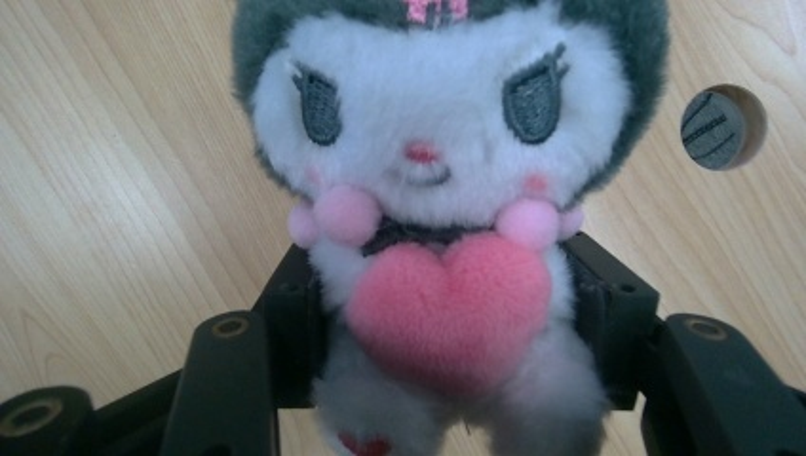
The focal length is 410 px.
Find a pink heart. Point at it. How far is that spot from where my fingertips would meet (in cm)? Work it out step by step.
Where the fingertips would meet: pixel (435, 251), depth ≈ 11.2 cm
Pink heart: pixel (445, 312), depth ≈ 6.3 cm
Ahead = object depth - fingertip depth = 6.3 - 11.2 = -4.9 cm
Right of the fingertips ≈ -0.2 cm
Down from the fingertips ≈ 0.6 cm
Distance = √(ahead² + right² + down²) = √((-4.9)² + (-0.2)² + 0.6²) = 4.9 cm
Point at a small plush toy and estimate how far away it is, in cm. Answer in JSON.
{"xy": [449, 113], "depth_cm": 6.0}
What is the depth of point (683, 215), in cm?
24.0
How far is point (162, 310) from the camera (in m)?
0.248
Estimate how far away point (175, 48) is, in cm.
23.8
